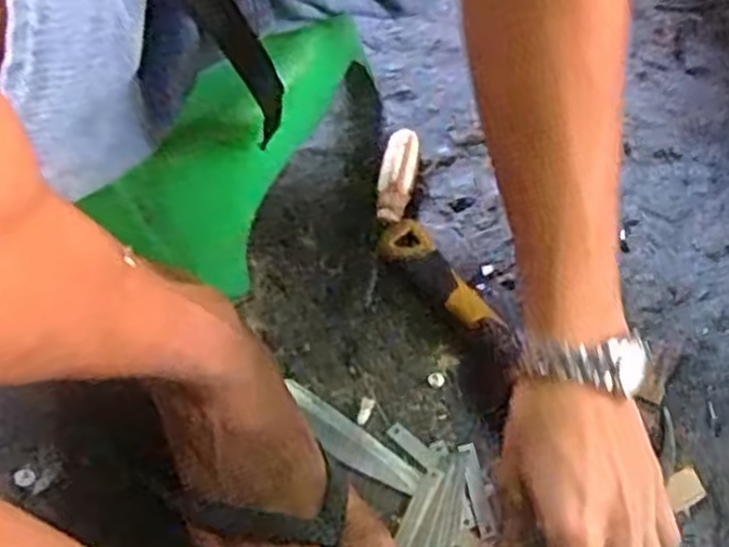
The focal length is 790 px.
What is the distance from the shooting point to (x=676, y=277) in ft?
1.907

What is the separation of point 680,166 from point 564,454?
14.01 inches

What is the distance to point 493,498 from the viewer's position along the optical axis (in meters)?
0.521

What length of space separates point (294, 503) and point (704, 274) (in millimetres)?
343

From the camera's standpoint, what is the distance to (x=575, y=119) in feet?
1.190

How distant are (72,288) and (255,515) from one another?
0.234m

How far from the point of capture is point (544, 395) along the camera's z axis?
1.260 feet

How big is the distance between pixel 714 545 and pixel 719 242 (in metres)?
0.243

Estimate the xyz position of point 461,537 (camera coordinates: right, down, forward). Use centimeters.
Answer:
(6.4, 17.4, 51.3)

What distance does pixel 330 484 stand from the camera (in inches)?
20.07

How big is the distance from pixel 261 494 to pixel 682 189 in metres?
0.397

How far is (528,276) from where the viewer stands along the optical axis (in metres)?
0.391

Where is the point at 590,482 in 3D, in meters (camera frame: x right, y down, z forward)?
(0.109, 0.102, 0.368)

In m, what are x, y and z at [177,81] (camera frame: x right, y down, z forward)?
(-0.091, -0.098, 0.465)

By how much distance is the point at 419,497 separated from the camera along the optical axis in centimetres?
53.2

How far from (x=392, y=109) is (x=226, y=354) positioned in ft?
1.058

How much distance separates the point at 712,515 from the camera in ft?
1.581

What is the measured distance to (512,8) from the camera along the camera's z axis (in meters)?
0.360
